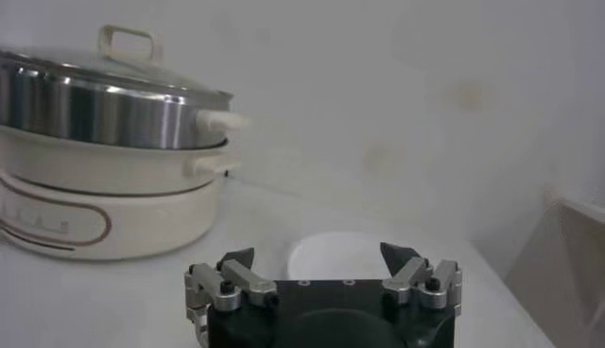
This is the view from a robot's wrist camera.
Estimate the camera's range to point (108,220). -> 358 mm
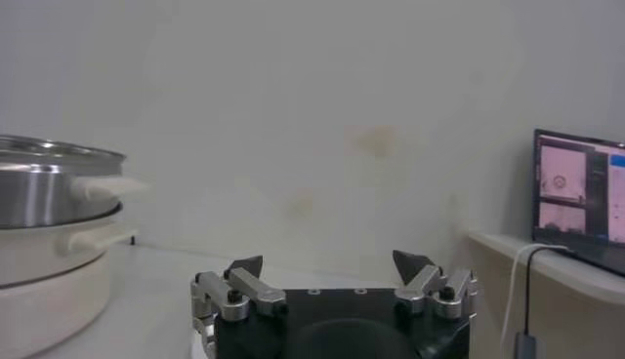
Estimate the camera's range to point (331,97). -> 738 mm
